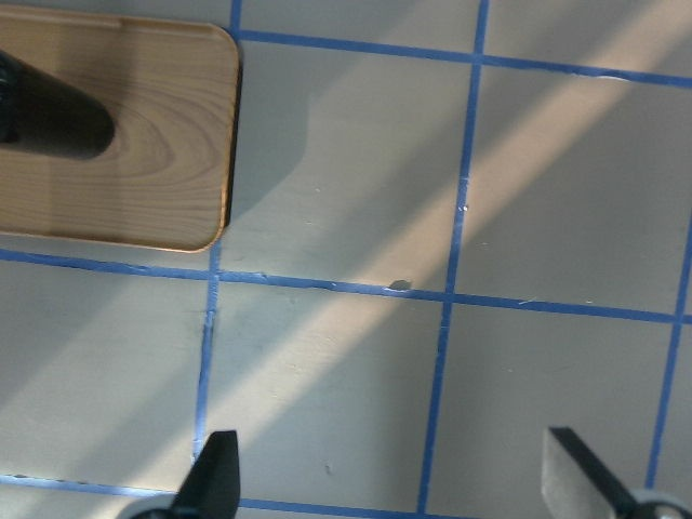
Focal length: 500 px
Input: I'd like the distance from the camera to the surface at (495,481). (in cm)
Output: Approximately 53.0 centimeters.
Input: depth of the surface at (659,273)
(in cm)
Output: Approximately 51.4 centimeters.
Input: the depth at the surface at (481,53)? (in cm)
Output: Approximately 49.4 centimeters.
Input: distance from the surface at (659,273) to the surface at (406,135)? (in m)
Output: Approximately 0.297 meters.
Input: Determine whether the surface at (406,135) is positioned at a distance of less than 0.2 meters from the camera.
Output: No.
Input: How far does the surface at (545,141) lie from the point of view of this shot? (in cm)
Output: Approximately 50.2 centimeters.
